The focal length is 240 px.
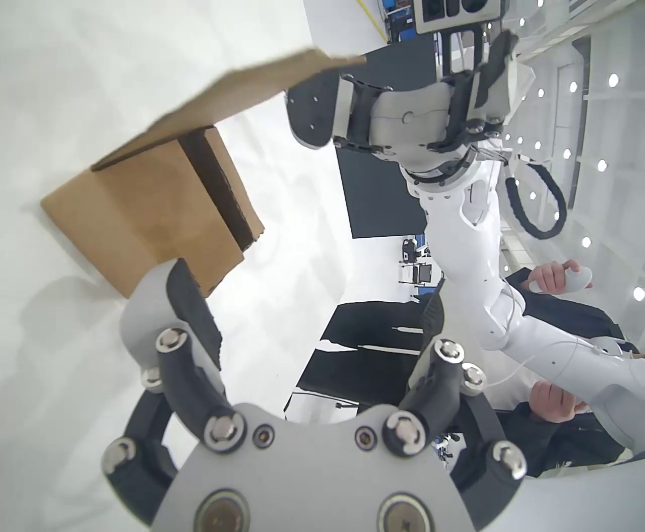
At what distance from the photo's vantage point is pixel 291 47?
37.7 cm

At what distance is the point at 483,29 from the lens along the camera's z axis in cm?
16.1

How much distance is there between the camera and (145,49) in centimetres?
18.2

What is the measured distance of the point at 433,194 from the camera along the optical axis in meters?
0.27

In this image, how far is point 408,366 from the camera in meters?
0.72

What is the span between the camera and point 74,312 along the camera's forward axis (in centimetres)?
14.4

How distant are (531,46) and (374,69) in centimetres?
760.1

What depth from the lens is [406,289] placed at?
6182 millimetres

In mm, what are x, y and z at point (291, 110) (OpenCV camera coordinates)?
(-16, -107, 159)

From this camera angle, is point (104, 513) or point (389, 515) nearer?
point (389, 515)

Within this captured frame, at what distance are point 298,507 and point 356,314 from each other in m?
0.88

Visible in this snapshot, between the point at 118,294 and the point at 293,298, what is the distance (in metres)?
0.24

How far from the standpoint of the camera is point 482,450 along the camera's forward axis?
6.4 cm

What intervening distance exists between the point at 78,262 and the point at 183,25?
23.9 centimetres

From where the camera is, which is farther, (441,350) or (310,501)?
(441,350)

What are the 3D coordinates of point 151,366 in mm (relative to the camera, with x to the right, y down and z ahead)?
(-54, 32, 77)

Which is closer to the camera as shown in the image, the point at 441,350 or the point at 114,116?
the point at 441,350
